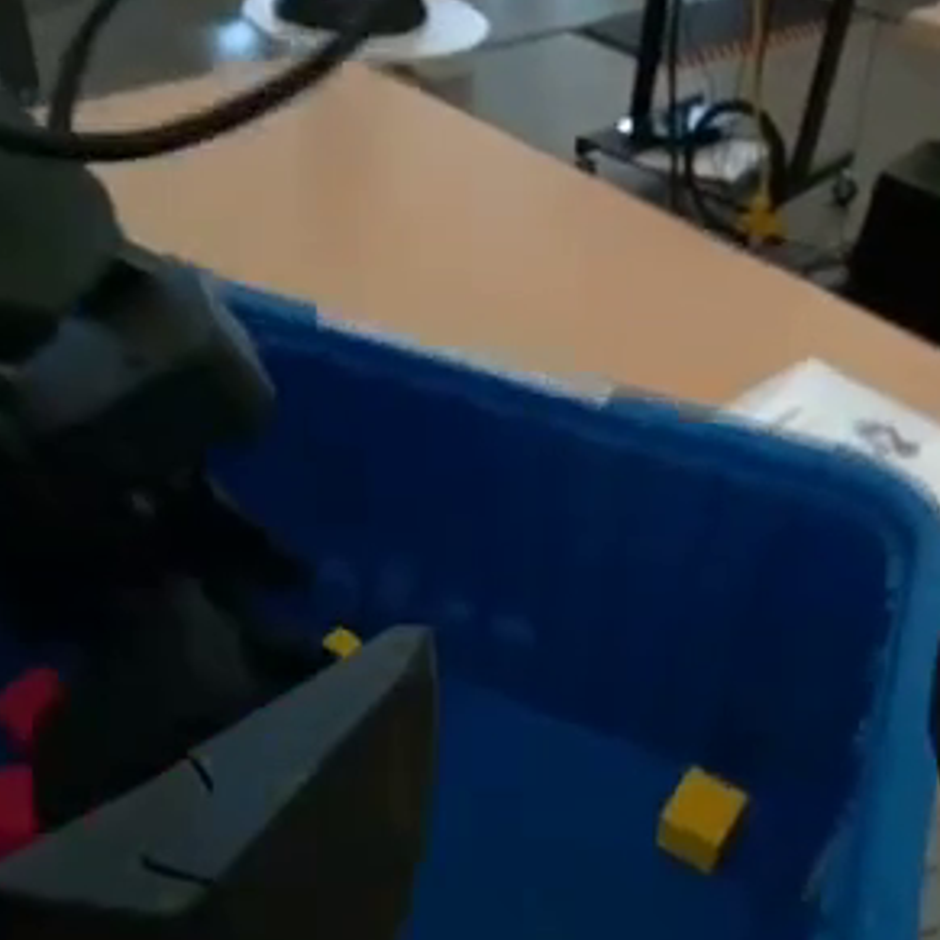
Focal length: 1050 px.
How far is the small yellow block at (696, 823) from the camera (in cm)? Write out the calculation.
Real size ~ 4.0 cm
Edge pixels: (680, 857), (719, 779)
Apparent size = sqrt((719 - 680)**2 + (857 - 779)**2) = 87 px
Distance from the camera = focal length * real size / apparent size = 1050 * 4.0 / 87 = 48.3 cm
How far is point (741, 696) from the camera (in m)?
0.441
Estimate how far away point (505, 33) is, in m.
3.543
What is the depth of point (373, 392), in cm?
42.6
